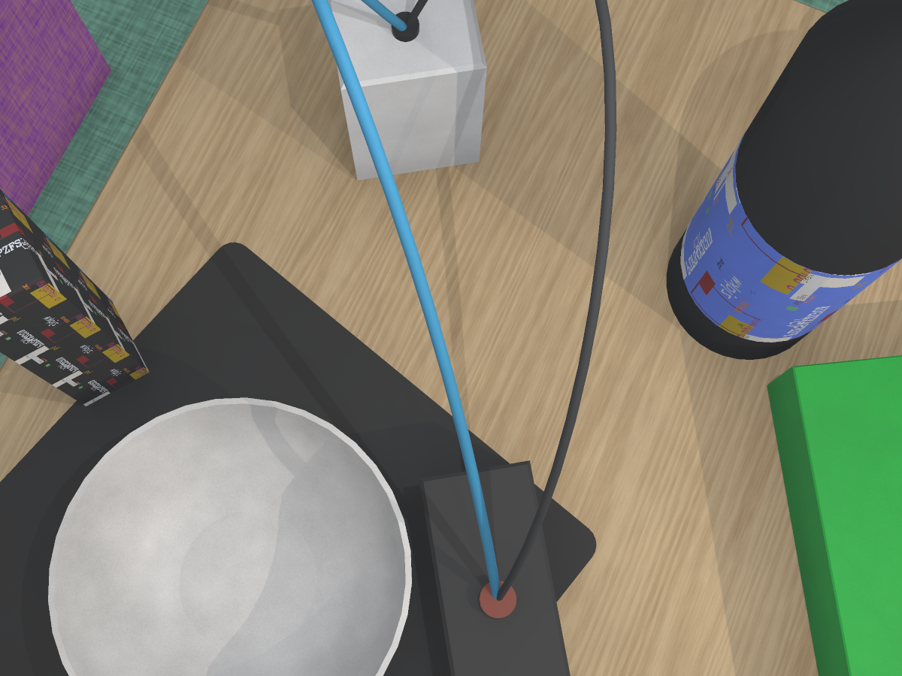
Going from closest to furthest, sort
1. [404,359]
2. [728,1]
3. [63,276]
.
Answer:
[63,276], [404,359], [728,1]

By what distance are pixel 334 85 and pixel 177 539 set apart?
0.277 m

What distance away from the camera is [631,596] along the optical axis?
1.957 feet

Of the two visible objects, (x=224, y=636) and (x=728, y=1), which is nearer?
(x=224, y=636)

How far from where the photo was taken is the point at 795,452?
1.928 feet

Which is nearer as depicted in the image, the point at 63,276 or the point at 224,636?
the point at 63,276

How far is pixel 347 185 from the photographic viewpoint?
2.142 ft

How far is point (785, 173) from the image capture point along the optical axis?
1.425ft

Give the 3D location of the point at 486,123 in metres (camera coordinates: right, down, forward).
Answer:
(0.021, -0.126, 0.664)

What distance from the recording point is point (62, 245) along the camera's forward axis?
1315 millimetres

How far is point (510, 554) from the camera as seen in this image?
0.559m

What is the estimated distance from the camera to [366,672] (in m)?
0.544

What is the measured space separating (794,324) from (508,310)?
0.158 metres

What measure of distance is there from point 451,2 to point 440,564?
0.276 m

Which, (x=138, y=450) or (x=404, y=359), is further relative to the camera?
(x=404, y=359)

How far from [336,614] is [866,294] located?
0.343 meters

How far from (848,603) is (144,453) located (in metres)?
0.356

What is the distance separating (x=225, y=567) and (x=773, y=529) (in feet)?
0.957

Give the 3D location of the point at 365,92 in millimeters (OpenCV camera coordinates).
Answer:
(-41, -119, 549)

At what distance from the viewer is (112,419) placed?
617 millimetres

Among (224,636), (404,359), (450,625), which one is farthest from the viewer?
(404,359)

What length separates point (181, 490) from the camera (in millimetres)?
594

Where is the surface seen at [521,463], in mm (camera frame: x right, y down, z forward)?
(35, 64, 571)
